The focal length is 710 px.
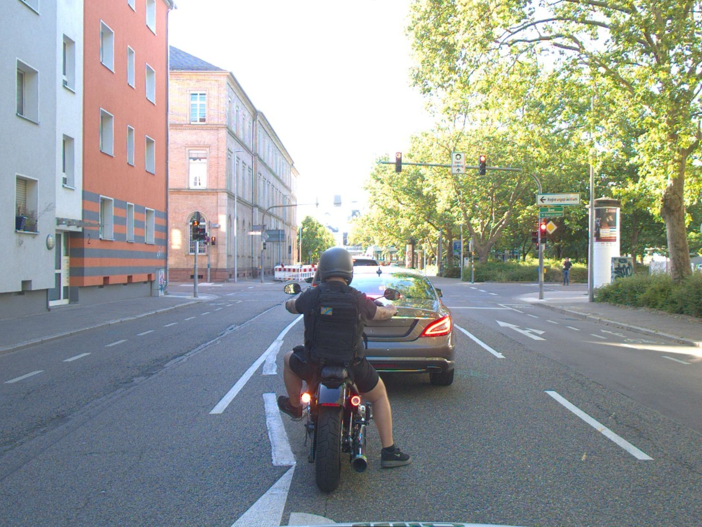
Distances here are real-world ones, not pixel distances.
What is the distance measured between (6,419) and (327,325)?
4.22m

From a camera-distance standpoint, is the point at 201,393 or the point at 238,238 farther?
the point at 238,238

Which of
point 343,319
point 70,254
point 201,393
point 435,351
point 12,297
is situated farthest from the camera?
point 70,254

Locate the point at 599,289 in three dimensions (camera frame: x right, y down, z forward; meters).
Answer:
(9.27, 0.92, 26.20)

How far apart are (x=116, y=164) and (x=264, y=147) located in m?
42.2

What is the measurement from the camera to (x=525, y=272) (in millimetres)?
52114

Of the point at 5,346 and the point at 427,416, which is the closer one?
the point at 427,416

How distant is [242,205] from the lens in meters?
55.3

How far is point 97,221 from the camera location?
23.1 meters

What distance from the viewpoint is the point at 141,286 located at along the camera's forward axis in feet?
93.2

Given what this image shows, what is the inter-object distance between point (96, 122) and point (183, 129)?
85.3 feet

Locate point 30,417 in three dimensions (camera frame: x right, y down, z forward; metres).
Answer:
(-3.25, 1.49, 7.28)

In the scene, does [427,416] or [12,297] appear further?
[12,297]

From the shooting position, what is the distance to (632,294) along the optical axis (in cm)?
2287

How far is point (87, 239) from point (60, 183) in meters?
2.33

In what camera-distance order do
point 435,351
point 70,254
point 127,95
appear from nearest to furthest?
1. point 435,351
2. point 70,254
3. point 127,95

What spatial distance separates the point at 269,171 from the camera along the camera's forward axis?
6910 centimetres

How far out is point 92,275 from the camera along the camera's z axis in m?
22.7

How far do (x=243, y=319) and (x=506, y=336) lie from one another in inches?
295

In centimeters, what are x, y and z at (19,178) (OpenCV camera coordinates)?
(-839, -205, 1818)

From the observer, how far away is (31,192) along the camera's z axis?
1891 centimetres

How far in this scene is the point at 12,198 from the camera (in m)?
17.4

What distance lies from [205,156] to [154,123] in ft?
62.7
